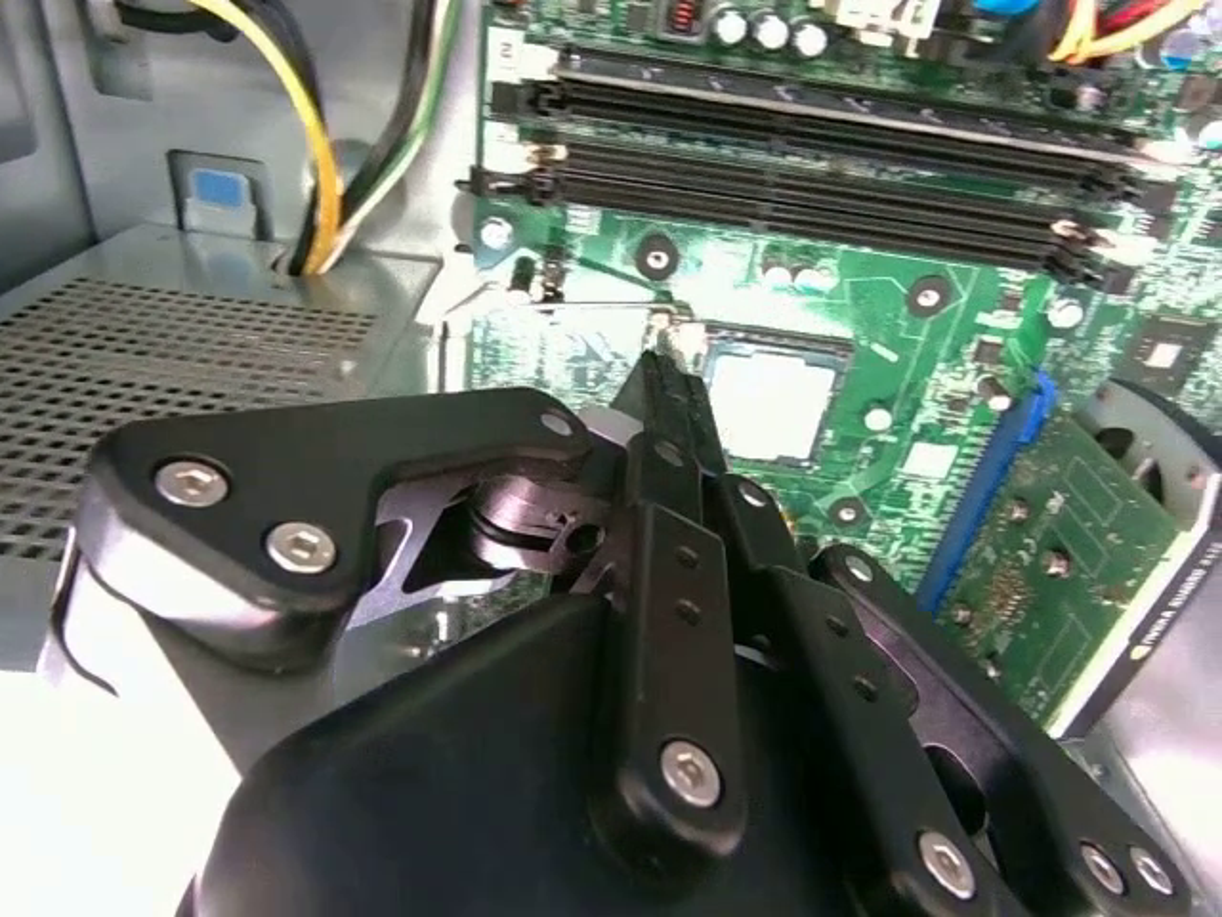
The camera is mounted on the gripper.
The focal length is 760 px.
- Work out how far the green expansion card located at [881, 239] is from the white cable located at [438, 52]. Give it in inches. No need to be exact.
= 5
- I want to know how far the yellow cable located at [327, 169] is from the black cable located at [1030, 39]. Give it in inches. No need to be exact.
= 6
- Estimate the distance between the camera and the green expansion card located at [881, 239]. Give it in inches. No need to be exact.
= 8
